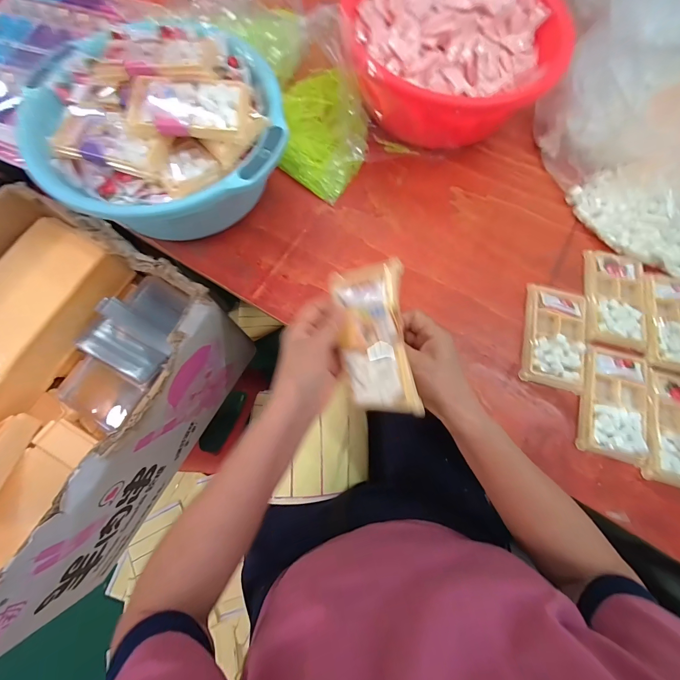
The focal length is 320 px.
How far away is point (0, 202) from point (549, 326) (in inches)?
31.64

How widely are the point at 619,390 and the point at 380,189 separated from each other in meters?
0.423

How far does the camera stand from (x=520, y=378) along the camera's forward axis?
0.415 metres

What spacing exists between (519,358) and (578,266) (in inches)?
6.87

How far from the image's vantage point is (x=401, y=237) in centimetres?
46.7

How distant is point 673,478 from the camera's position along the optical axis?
0.376 metres

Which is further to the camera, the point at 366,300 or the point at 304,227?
the point at 304,227

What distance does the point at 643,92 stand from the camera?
0.417m

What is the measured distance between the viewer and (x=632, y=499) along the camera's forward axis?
0.381 m

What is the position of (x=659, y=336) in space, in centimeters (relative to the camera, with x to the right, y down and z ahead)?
(42.6, -0.5, 42.6)

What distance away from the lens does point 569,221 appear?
1.583ft

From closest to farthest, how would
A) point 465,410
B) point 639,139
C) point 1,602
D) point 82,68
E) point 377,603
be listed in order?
point 377,603 < point 465,410 < point 1,602 < point 82,68 < point 639,139

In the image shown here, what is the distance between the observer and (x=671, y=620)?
241mm

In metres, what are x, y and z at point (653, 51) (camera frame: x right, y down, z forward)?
(0.395, -0.364, 0.396)

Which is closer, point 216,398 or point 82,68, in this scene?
point 82,68

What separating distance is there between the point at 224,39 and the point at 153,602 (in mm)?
629

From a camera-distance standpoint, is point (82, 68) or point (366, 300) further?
point (82, 68)

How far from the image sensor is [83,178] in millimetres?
393

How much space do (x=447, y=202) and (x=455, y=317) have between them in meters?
0.194

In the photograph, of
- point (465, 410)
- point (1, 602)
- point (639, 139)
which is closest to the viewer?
point (465, 410)

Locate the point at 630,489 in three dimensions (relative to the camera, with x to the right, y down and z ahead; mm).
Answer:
(346, 177, 384)

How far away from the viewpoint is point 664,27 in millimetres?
381

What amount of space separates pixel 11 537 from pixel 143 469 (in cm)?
16.0
